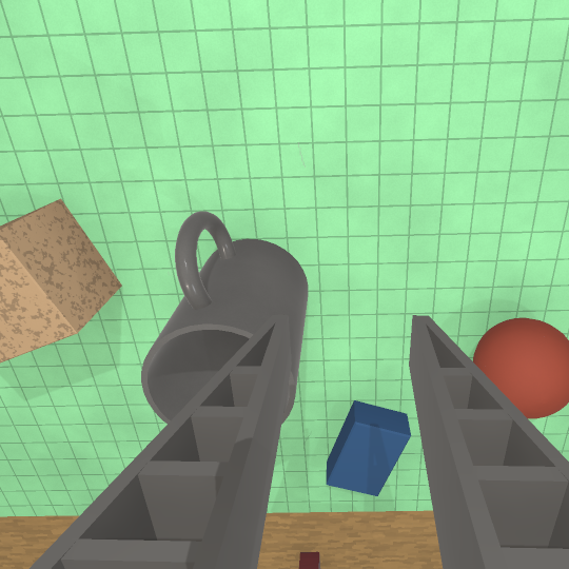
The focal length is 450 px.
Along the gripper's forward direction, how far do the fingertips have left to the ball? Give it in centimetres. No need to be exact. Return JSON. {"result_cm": 11}
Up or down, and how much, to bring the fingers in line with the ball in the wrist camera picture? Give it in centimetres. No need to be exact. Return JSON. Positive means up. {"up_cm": -9}
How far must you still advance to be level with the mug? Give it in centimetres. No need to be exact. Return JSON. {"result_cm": 8}
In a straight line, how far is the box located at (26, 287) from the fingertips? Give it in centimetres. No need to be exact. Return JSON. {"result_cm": 21}
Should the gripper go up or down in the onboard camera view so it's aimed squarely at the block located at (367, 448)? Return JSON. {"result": "down"}
